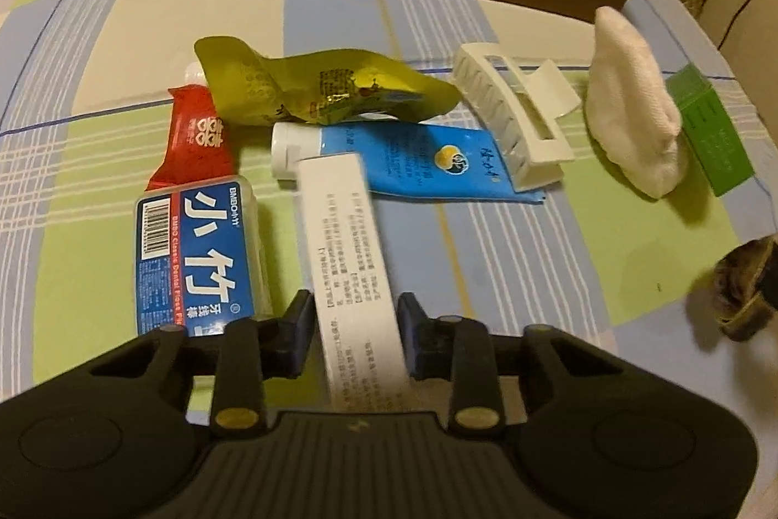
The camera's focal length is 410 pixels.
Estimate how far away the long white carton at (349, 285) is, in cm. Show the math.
Actual size ≈ 2.7 cm
Edges: (313, 294), (388, 276)
Size in the image = √((388 - 313)² + (294 - 276)²) = 77 px
Distance = focal length · actual size / size in the image = 410 · 2.7 / 77 = 14.4 cm
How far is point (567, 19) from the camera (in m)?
0.288
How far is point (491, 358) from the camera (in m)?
0.081
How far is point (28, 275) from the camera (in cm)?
17.3
